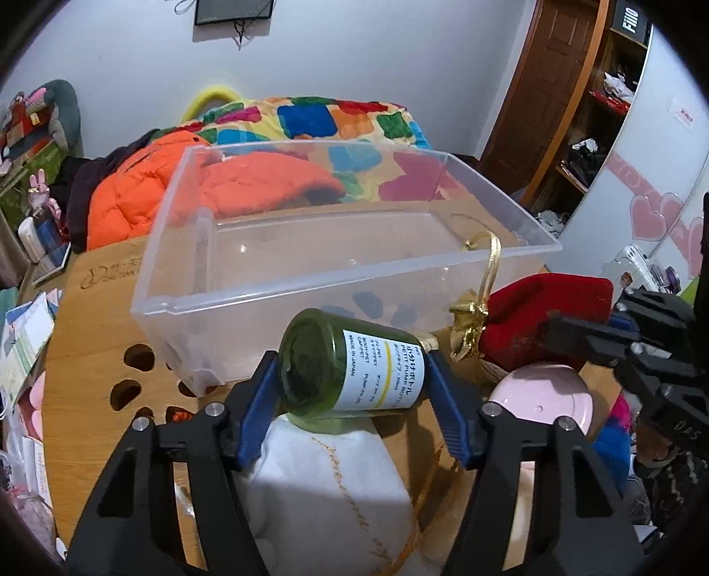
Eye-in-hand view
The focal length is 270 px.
Operator: Give an estimate of the overall length of the green bottle at [340, 367].
Robot: Roughly 2.2 inches.
Operator: How far into the scene is the green bottle at [340, 367], counting from the camera?
Robot: Roughly 3.2 inches.
